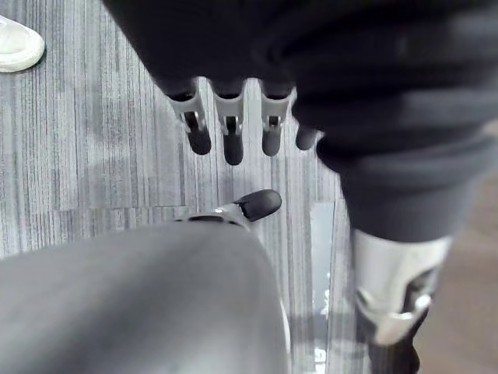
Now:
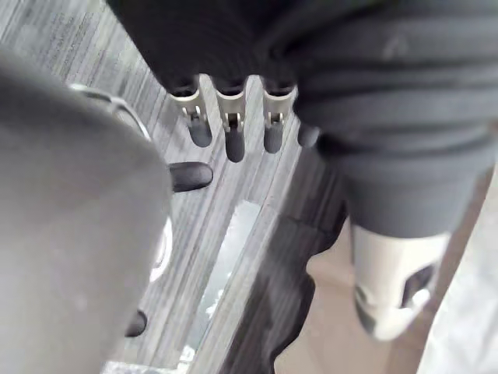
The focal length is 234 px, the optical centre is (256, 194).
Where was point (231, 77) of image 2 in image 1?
on the gripper
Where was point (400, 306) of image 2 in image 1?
on the gripper
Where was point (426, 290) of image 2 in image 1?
on the gripper
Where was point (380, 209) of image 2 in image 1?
on the gripper
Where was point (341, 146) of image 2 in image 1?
on the gripper
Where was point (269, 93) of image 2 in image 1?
on the gripper
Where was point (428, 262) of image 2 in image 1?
on the gripper
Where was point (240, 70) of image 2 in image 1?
on the gripper
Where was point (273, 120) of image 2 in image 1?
on the gripper
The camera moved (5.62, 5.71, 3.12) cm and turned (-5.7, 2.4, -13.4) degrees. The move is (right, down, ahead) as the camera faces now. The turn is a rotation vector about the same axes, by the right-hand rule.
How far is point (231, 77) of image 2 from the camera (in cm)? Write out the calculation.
Match in image 1: it moves with the camera, so can't triangulate
Depth ≈ 8.2 cm
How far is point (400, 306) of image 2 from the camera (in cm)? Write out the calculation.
Match in image 1: it moves with the camera, so can't triangulate
Depth ≈ 7.8 cm
